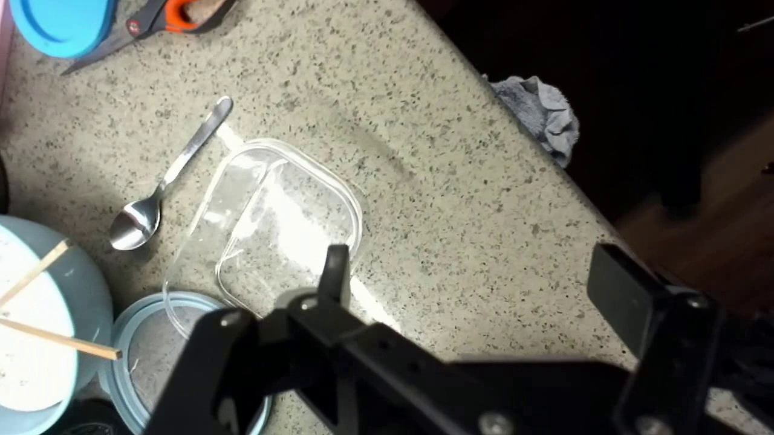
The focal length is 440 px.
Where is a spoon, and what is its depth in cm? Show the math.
Pixel: (135, 222)
Opposite edges: (116, 248), (232, 103)
Apparent size = √((232 − 116)² + (248 − 103)²) = 186 px
Real size ≈ 18.3 cm
Distance from the camera = focal length × real size ÷ apparent size = 440 × 18.3 ÷ 186 = 43.3 cm
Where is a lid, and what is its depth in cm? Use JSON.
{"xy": [63, 26], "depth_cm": 41.9}
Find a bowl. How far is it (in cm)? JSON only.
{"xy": [74, 275], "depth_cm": 38.5}
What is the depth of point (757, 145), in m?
1.035
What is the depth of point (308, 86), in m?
0.389
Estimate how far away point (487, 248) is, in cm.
38.1
